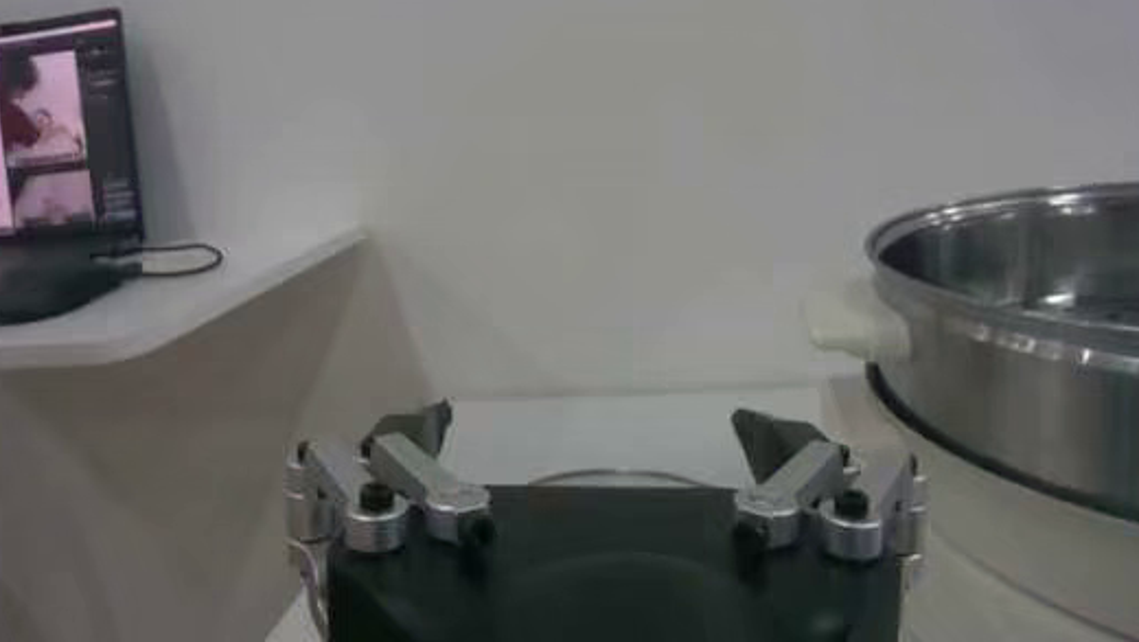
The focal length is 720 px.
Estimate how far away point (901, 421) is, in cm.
36.1
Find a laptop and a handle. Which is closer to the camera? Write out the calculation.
Laptop: pixel (1, 99), depth ≈ 81.6 cm
Handle: pixel (857, 327), depth ≈ 36.3 cm
Comparison: 36.3 < 81.6
Closer: handle
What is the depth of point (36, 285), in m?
0.539
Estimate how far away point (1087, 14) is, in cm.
60.0
